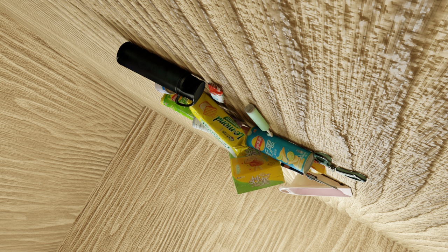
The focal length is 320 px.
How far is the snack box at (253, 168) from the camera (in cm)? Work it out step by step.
Edge pixels: (231, 174), (279, 162)
Physical size across the line of sight ≈ 16.7 cm
Size in pixels = √((279 - 231)² + (174 - 162)²) = 49 px
Distance = focal length · physical size / size in pixels = 320 · 16.7 / 49 = 109.1 cm
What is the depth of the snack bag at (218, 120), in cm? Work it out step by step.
Edge pixels: (198, 99), (245, 149)
Physical size across the line of sight ≈ 21.7 cm
Size in pixels = √((245 - 198)² + (149 - 99)²) = 69 px
Distance = focal length · physical size / size in pixels = 320 · 21.7 / 69 = 100.6 cm
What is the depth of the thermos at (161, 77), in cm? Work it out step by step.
Edge pixels: (119, 47), (199, 98)
Physical size across the line of sight ≈ 25.3 cm
Size in pixels = √((199 - 119)² + (98 - 47)²) = 95 px
Distance = focal length · physical size / size in pixels = 320 · 25.3 / 95 = 85.2 cm
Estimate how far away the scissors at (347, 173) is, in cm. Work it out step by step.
Edge pixels: (313, 153), (365, 182)
Physical size across the line of sight ≈ 16.8 cm
Size in pixels = √((365 - 313)² + (182 - 153)²) = 60 px
Distance = focal length · physical size / size in pixels = 320 · 16.8 / 60 = 89.6 cm
